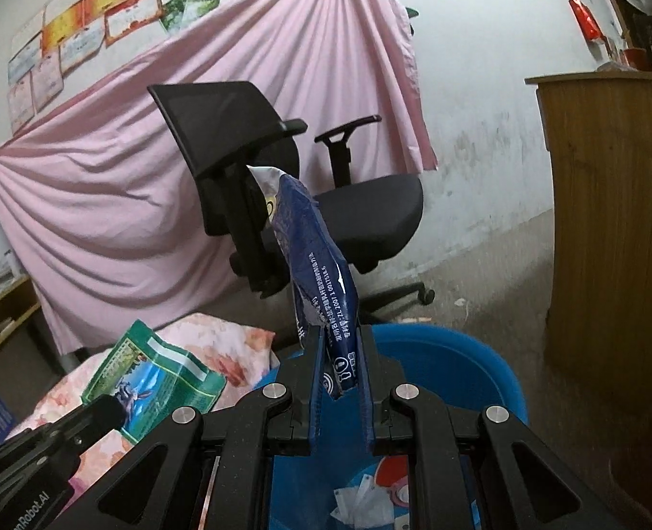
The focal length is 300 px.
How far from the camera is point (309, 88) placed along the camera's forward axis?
3.054 ft

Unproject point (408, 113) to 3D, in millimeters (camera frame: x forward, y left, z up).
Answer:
(930, -294, 545)

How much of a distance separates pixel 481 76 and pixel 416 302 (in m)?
1.119

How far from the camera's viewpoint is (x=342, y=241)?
0.509m

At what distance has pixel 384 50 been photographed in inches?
33.36

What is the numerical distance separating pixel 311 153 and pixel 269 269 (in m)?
0.598

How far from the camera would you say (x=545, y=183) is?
4.329 ft

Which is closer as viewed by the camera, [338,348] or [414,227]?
[338,348]

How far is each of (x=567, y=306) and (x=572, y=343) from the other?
107 millimetres

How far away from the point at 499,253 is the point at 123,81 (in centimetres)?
173.2

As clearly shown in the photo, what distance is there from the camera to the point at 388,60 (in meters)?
0.862

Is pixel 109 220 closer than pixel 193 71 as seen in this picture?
No

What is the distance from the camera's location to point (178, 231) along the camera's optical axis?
96.7 centimetres

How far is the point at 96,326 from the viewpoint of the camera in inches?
37.07

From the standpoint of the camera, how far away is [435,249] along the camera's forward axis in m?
1.295

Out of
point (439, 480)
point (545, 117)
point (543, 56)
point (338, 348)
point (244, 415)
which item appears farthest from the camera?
point (543, 56)

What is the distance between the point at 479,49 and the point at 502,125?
40.8cm

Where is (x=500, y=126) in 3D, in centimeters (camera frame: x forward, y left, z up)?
(115.4, -86.1, 68.2)

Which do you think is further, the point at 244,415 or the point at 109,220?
the point at 109,220

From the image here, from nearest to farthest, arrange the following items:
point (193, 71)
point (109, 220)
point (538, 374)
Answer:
point (538, 374), point (193, 71), point (109, 220)

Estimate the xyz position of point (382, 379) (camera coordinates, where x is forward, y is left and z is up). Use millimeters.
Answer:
(88, -18, -37)

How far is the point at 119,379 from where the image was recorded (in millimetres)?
131

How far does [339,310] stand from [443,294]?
109.4 centimetres
